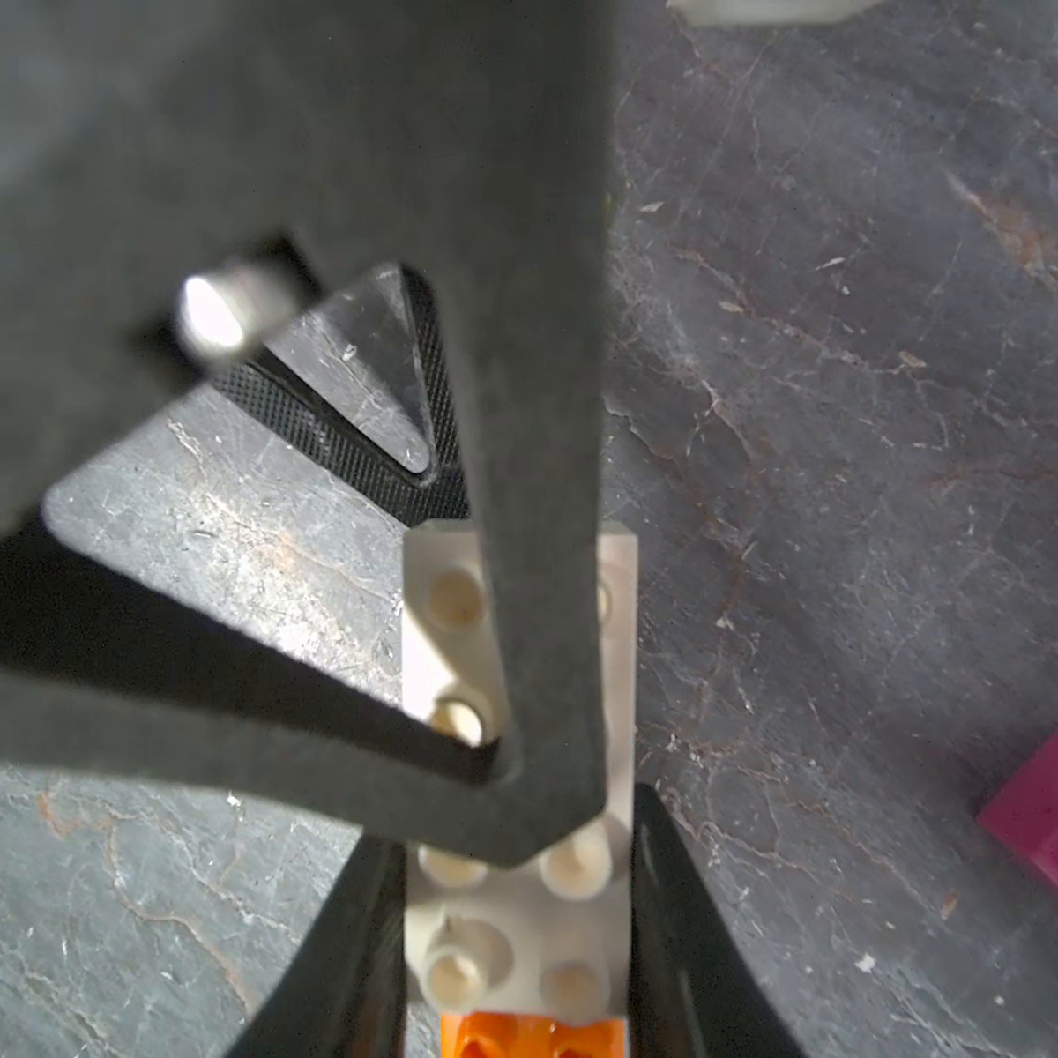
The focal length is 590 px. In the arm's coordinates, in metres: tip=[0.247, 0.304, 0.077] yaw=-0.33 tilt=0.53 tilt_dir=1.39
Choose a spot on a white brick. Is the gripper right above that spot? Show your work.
White brick: at (521, 955)
Where the gripper would land: (505, 849)
Error right in the picture ≈ 0.003 m
Error up in the picture ≈ -0.006 m
Picture right, in the arm's axes = (cos(yaw), sin(yaw)) = (cos(-0.33), sin(-0.33)) = (0.946, -0.324)
Picture up, in the arm's axes = (-sin(yaw), cos(yaw)) = (0.324, 0.946)
Move = error right · picture right + error up · picture up = 0.003 · (0.946, -0.324) + (-0.006) · (0.324, 0.946) = (0.001, -0.007) m
Goal = tip + move = (0.247, 0.304) + (0.001, -0.007) = (0.248, 0.297) m
Distance to move = √(0.001² + (-0.007)²) = 0.007 m
Lined up (within 0.02 m)? 0.007 < 0.02, so yes
